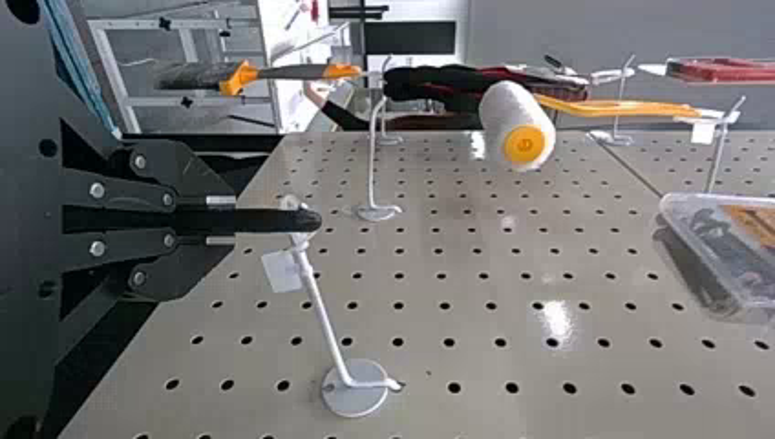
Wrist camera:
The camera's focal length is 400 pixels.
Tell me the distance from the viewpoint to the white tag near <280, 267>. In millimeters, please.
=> 170
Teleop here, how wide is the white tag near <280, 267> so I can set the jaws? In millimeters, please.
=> 13
